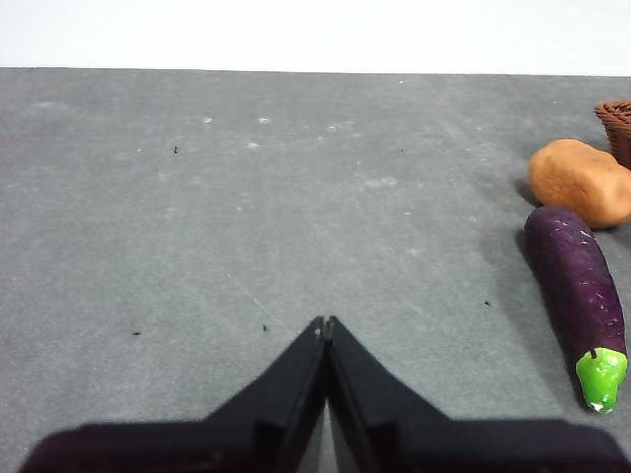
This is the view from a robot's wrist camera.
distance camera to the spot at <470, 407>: 0.236 m
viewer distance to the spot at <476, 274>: 0.327 m
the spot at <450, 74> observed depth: 0.740 m
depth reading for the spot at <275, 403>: 0.084 m
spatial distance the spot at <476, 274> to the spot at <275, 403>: 0.272 m
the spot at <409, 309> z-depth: 0.292 m
